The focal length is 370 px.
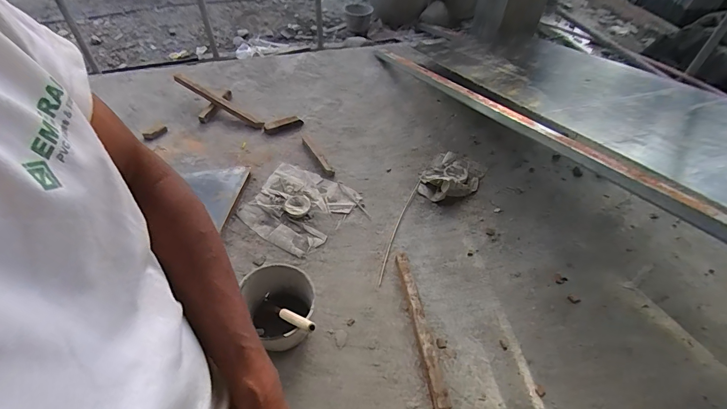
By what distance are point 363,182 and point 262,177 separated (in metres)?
0.498

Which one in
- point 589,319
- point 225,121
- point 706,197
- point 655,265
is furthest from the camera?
point 225,121

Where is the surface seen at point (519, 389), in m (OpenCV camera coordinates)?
(0.534, 0.632, 1.262)

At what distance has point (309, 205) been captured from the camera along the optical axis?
1.686 meters

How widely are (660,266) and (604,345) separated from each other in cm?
52.5

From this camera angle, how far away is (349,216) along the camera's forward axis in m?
1.713

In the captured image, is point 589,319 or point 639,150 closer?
point 639,150

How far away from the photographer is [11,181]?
172 millimetres

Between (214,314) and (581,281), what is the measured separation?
162.0cm

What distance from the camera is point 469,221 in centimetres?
176.8

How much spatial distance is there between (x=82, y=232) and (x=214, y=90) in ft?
6.913

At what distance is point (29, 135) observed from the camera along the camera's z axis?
0.636 feet

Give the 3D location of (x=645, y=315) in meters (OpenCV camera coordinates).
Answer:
(1.119, 0.438, 1.461)

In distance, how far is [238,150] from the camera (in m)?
1.950

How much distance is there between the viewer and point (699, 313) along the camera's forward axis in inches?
57.57

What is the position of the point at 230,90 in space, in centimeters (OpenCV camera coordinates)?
(-78.4, -67.0, 217.2)

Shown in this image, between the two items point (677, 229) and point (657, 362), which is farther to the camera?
point (677, 229)

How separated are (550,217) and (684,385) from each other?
79.7cm

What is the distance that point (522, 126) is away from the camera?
1.463m

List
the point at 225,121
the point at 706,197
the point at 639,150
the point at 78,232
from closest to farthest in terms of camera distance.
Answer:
the point at 78,232
the point at 706,197
the point at 639,150
the point at 225,121

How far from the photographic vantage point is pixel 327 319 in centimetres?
139.8

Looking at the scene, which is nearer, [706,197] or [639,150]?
[706,197]

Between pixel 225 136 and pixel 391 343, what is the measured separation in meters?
1.385
